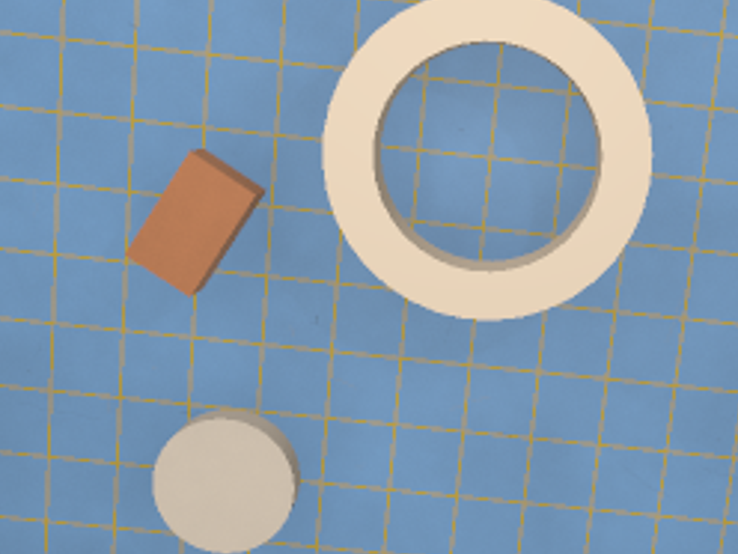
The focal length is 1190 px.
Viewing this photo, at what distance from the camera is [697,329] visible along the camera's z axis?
0.416 m

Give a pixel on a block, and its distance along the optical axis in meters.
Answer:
[194,221], 0.413 meters

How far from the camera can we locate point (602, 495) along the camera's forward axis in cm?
43.0

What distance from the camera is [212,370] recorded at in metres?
0.440

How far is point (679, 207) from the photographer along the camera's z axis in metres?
0.410

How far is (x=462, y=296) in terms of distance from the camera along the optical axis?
0.400 meters

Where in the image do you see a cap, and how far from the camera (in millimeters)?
(227, 481), 432 millimeters
